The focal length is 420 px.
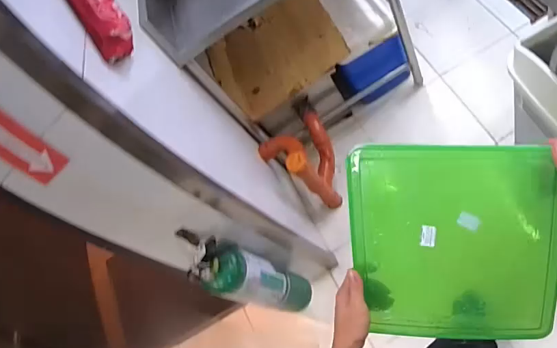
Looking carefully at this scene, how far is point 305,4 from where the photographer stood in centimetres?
156.1

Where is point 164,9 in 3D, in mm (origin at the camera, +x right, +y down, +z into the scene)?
(-415, -521, 1308)

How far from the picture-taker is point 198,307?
1.778 metres

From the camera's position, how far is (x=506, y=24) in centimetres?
154.6

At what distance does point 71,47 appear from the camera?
0.628m

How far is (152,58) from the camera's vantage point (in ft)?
3.228

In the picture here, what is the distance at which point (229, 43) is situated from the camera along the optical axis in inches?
73.43

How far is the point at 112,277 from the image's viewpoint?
206.8cm

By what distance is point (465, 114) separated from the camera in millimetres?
1559

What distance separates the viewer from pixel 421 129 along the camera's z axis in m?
1.628
